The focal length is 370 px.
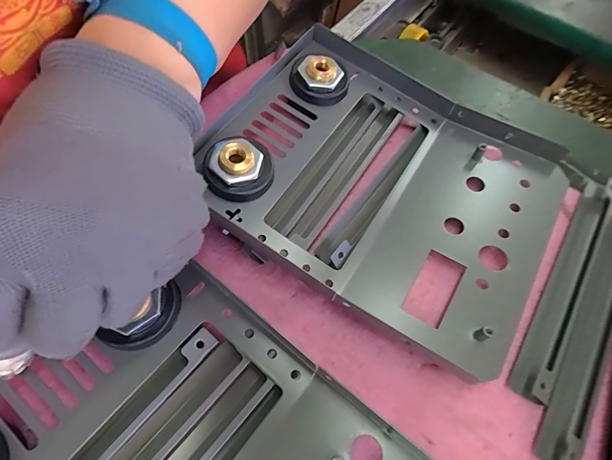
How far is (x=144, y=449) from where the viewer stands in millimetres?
171

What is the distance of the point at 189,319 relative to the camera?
0.573ft

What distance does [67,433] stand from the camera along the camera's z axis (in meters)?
0.15

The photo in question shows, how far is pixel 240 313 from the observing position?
0.18m

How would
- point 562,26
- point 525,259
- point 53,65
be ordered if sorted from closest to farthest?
point 53,65 < point 525,259 < point 562,26

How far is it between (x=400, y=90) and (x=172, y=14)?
152 mm

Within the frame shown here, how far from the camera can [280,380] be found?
6.52 inches

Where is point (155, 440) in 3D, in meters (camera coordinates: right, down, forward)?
(-0.070, 0.097, 0.172)

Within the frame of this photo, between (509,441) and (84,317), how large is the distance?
185mm

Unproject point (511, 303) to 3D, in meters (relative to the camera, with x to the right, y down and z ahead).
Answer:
(0.100, 0.036, 0.182)

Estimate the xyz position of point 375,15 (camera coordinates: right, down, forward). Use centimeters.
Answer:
(6.2, -18.9, 32.9)

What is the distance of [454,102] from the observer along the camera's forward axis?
23.6 centimetres

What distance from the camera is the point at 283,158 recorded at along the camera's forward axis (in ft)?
0.72

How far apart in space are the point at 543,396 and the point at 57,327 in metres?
0.20

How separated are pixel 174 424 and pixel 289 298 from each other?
3.12 inches

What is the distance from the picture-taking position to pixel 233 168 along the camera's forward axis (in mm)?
198

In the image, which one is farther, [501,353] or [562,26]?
[562,26]

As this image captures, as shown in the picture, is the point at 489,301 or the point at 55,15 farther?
the point at 489,301

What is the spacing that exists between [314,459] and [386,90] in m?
0.22

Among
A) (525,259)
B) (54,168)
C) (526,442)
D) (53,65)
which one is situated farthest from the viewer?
(525,259)

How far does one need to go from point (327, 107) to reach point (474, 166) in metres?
0.10

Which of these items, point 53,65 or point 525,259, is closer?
point 53,65

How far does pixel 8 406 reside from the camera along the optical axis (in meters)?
0.15
